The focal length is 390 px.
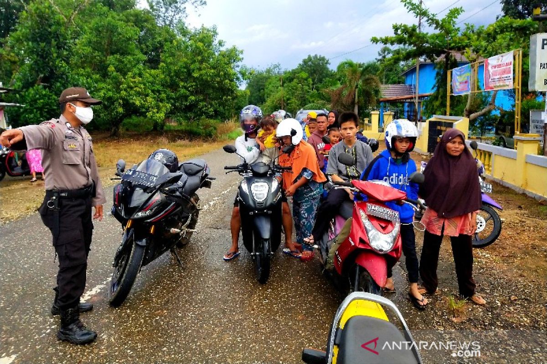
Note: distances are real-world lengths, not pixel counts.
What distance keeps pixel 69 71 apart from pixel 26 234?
996cm

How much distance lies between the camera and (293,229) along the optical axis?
5.99 metres

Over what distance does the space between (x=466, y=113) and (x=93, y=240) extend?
13939 mm

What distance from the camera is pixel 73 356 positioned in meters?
2.87

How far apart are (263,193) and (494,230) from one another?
302 centimetres

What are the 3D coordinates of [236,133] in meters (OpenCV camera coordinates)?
(-2.45, -3.23, 25.92)

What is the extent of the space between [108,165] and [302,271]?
10.7 m

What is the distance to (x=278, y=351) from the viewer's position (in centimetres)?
296

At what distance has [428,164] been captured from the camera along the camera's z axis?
364cm

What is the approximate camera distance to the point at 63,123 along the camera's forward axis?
10.2ft

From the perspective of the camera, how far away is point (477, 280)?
13.3 ft

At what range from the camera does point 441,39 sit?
1728 cm

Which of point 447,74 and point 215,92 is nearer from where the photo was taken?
point 447,74

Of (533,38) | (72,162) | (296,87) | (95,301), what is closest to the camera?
(72,162)

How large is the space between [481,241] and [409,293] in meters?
1.81

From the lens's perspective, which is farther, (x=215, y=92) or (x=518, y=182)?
(x=215, y=92)

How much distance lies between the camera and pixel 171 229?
3.85 meters

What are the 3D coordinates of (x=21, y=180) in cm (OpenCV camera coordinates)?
(-665, -4, 1036)

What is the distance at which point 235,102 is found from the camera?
2269 cm

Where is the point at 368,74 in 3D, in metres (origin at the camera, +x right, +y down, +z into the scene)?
(6.53, -7.34, 26.88)

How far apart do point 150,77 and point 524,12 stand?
27427mm

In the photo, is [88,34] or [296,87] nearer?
[88,34]

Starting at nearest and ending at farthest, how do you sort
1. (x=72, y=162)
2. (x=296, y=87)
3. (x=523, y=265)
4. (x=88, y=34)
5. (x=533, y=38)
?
1. (x=72, y=162)
2. (x=523, y=265)
3. (x=533, y=38)
4. (x=88, y=34)
5. (x=296, y=87)
